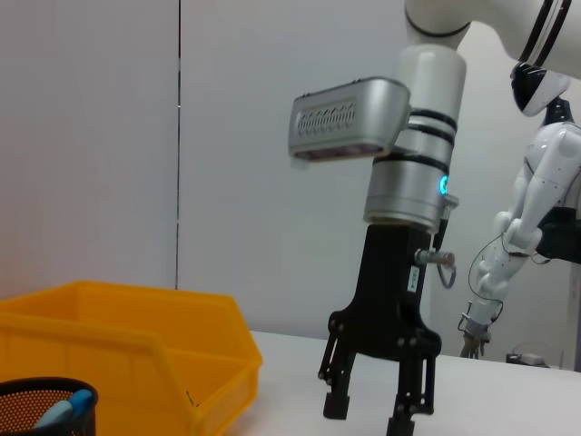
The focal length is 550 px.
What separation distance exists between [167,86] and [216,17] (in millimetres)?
131

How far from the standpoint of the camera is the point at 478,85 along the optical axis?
2.304 m

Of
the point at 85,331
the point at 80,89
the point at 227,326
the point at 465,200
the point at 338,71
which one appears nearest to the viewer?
the point at 85,331

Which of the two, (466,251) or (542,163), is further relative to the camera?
(466,251)

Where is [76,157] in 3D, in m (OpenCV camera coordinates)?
(-0.239, -0.072, 0.640)

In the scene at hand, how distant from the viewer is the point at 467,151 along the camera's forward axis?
7.600 ft

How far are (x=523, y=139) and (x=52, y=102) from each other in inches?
81.57

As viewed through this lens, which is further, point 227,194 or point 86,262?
point 227,194

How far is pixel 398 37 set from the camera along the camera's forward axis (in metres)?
0.805

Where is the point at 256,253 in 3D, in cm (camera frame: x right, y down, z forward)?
(-4.5, 5.3, 87.5)

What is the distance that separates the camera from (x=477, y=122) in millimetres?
2306

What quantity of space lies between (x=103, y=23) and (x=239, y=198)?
0.319m

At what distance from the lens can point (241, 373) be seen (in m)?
0.506

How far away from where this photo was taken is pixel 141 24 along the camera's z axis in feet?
2.501

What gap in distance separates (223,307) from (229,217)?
0.345 metres

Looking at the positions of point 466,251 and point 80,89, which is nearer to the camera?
point 80,89

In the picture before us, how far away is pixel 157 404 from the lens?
1.413 ft

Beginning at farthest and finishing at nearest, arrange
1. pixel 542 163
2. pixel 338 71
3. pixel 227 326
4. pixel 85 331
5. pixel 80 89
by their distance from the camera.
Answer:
pixel 542 163, pixel 338 71, pixel 80 89, pixel 227 326, pixel 85 331

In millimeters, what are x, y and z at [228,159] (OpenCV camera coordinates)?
(-89, -96, 871)

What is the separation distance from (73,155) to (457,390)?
20.42 inches

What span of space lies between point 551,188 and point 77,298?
1.589 meters

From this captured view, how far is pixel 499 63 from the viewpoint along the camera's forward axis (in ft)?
7.490

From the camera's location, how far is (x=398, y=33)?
805 millimetres
